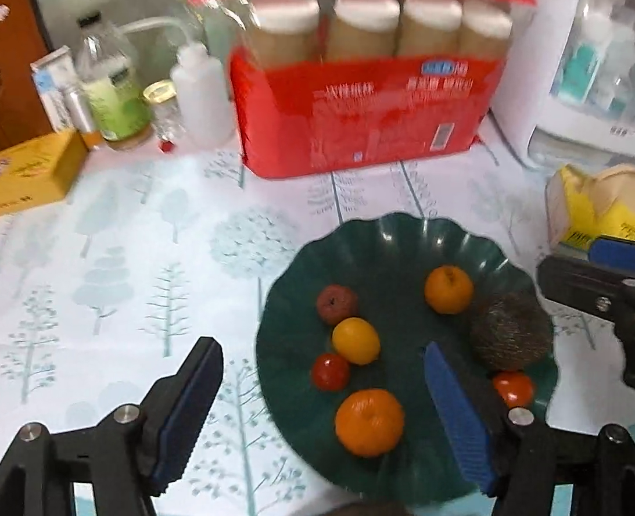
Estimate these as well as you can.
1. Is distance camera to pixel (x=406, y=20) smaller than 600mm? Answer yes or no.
Yes.
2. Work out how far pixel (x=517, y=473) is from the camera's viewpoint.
It's roughly 55mm from the lens.
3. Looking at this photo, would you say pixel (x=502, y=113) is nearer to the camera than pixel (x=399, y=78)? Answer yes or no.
No.
